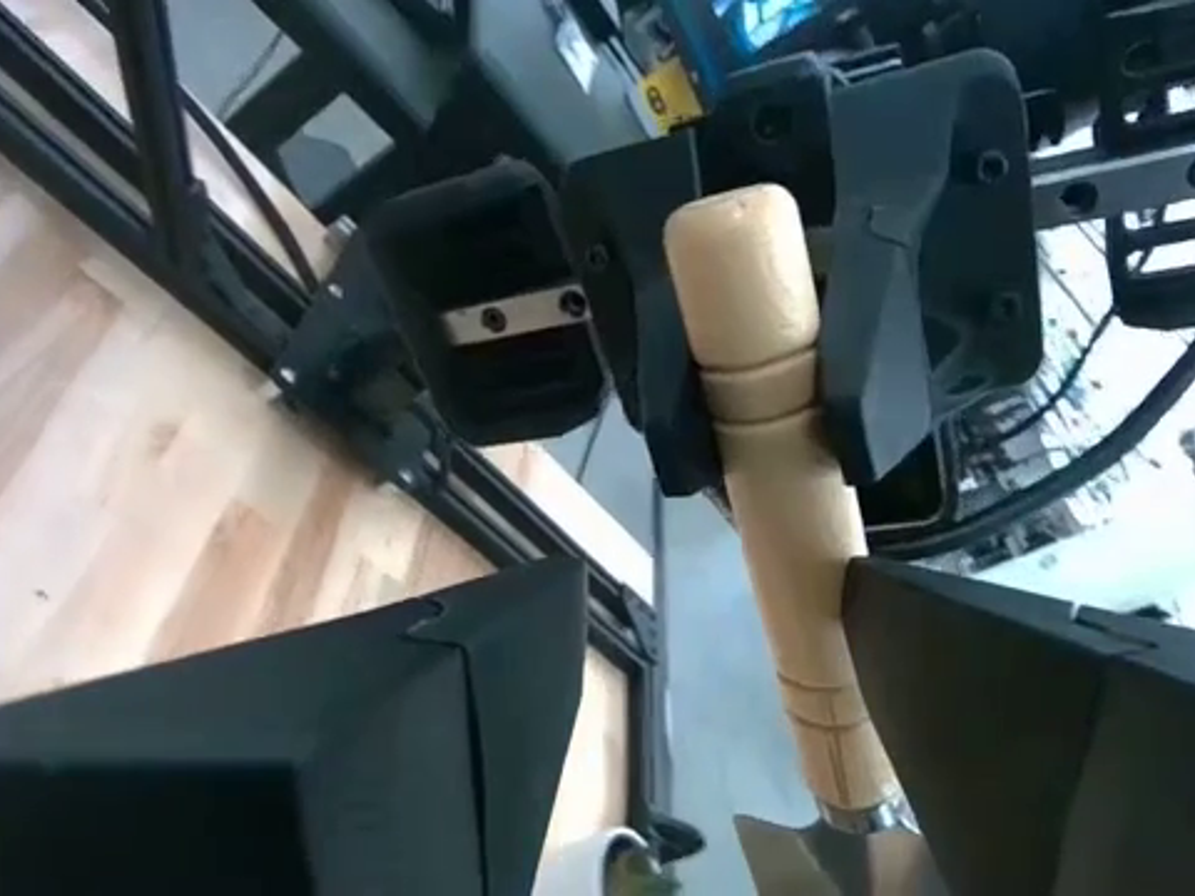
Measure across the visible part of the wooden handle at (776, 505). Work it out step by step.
Physical size ≈ 1.5 cm
Edge pixels: (735, 516), (848, 487)
Size in the image = √((848 − 735)² + (516 − 487)²) = 117 px
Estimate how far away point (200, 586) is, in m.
0.432
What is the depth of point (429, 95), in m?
0.818
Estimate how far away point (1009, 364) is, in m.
0.142
